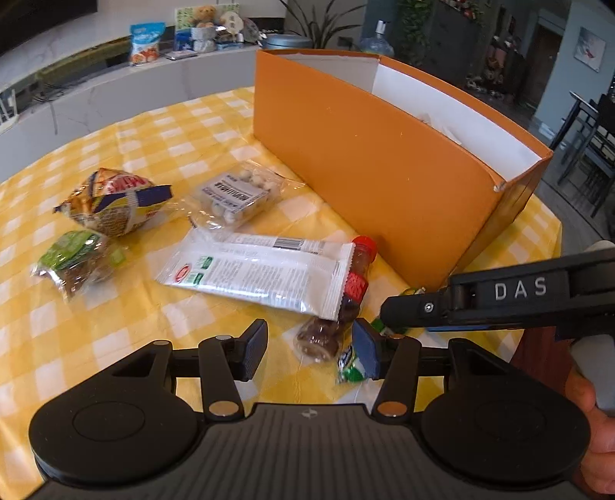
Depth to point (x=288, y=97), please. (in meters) About 0.249m.
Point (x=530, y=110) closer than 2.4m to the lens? Nope.
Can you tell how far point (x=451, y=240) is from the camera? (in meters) About 0.172m.
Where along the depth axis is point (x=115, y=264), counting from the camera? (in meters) About 0.174m.
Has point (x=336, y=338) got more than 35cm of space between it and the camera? Nope.
